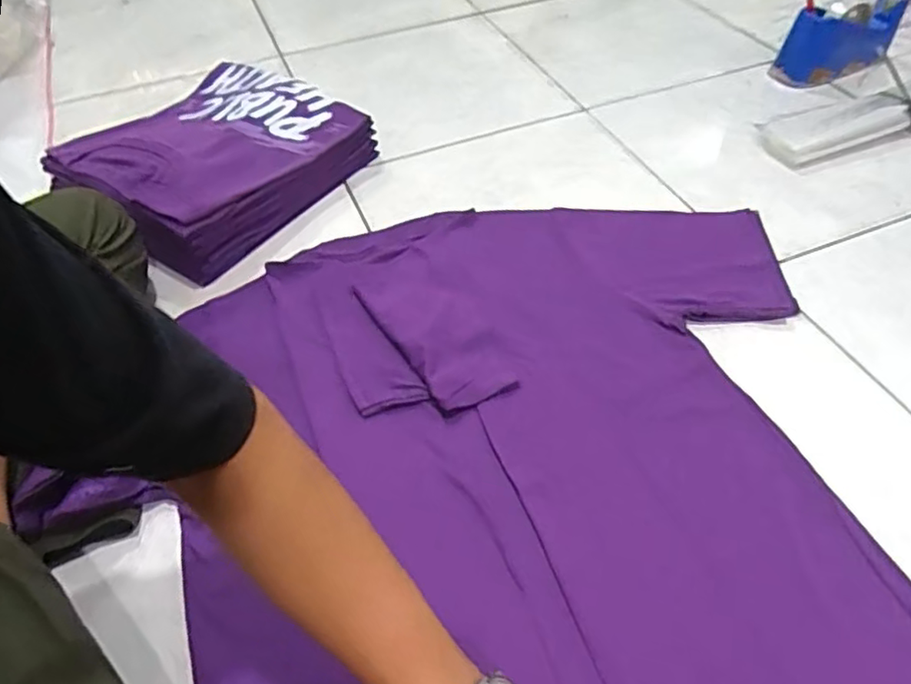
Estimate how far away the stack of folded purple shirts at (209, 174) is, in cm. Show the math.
Endpoints: (153, 258), (353, 106)
Real size ~ 35.3 cm
Apparent size = sqrt((353 - 153)**2 + (258 - 106)**2) = 251 px
Focal length ~ 610 px
Depth = focal length * real size / apparent size = 610 * 35.3 / 251 = 85.8 cm
